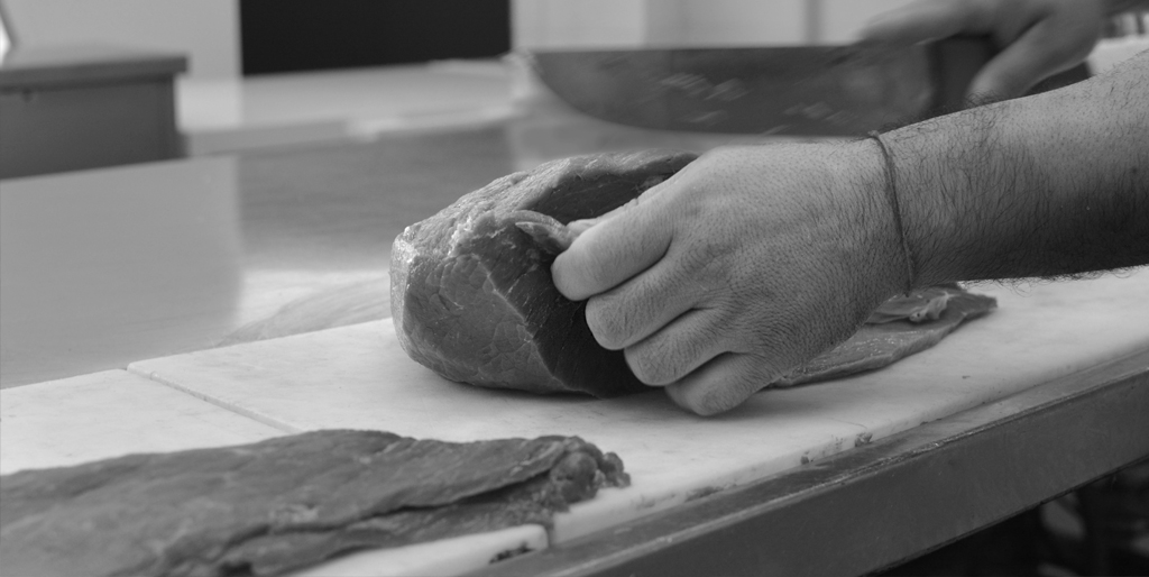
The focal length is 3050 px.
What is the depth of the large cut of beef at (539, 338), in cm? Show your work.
Edges: (397, 338), (995, 300)
Physical span ≈ 21.6 cm
Span in pixels = sqrt((995 - 397)^2 + (338 - 300)^2) = 599 px
Depth = focal length * physical span / span in pixels = 3050 * 21.6 / 599 = 110.0 cm
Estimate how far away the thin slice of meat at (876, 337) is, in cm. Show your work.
Edges: (771, 387), (984, 294)
Physical span ≈ 8.9 cm
Span in pixels = sqrt((984 - 771)^2 + (387 - 294)^2) = 232 px
Depth = focal length * physical span / span in pixels = 3050 * 8.9 / 232 = 117.0 cm
